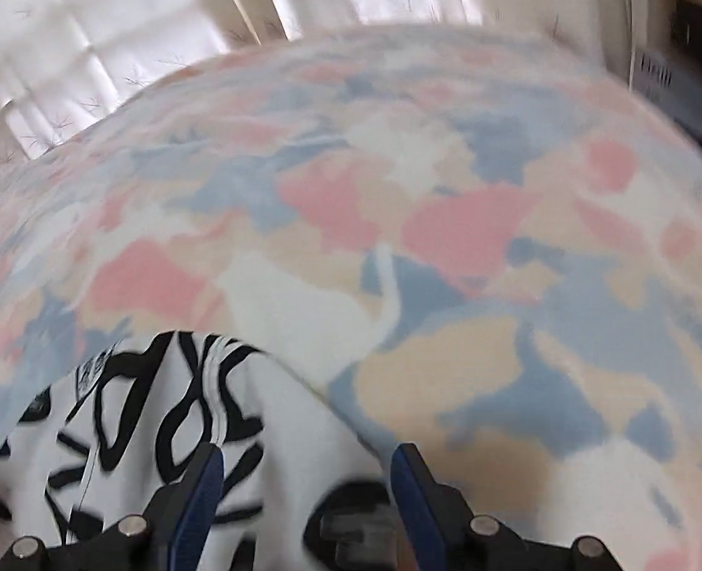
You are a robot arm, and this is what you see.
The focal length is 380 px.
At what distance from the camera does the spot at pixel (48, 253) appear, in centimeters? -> 36.0 centimeters
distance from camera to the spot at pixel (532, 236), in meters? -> 0.249 meters
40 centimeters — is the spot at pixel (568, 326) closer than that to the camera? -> Yep
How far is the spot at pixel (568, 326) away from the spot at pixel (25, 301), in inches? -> 19.9 inches
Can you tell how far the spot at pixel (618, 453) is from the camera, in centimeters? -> 15.1 centimeters
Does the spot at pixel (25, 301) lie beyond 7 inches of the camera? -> Yep
